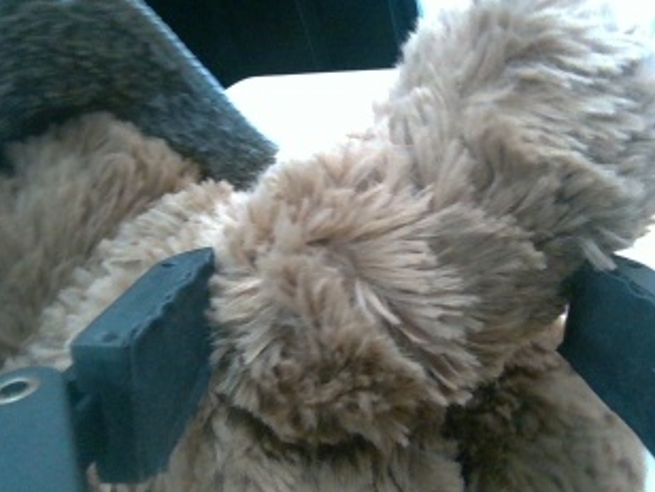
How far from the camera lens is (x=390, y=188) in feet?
0.28

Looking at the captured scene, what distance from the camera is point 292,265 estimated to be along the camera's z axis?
8.5 centimetres

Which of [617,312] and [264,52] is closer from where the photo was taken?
[617,312]

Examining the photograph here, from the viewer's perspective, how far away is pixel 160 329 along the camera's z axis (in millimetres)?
74

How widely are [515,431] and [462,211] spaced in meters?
0.05

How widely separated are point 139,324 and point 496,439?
0.08m

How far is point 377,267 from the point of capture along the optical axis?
0.08 metres

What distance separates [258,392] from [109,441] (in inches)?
1.01

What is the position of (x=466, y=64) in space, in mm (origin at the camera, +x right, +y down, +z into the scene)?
(26, -33, 83)

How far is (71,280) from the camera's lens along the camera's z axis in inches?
4.54

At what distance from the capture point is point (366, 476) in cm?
8.7

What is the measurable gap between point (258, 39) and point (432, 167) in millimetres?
1447

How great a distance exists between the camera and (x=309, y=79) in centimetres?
62.6

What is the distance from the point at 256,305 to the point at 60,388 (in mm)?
34

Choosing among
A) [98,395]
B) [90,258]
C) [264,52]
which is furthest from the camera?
[264,52]

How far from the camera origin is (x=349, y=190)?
0.09 metres

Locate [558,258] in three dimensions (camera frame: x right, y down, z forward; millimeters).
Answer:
(44, 2, 85)

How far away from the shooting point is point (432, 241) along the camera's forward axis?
83mm

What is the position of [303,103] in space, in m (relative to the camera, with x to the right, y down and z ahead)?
(-0.029, -0.171, 0.556)

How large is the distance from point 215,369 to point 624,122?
0.09m

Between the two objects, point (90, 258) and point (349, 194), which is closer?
point (349, 194)

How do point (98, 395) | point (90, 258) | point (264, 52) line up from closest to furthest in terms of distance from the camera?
point (98, 395) → point (90, 258) → point (264, 52)
